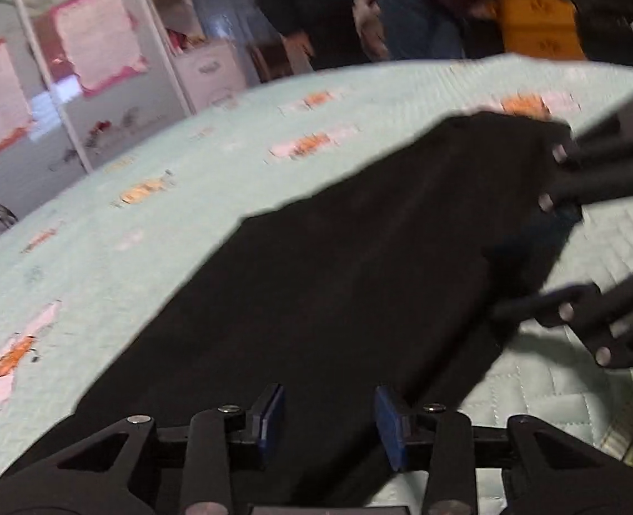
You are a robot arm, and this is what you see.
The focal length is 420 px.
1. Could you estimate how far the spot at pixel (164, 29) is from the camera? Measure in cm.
209.9 cm
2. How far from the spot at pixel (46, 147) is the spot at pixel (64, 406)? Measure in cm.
227.7 cm
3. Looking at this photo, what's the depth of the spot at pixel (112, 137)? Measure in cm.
215.6 cm
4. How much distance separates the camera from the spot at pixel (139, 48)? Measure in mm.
2064 mm
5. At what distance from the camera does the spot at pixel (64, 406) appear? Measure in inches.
11.9 in
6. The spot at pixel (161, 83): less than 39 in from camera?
Nope
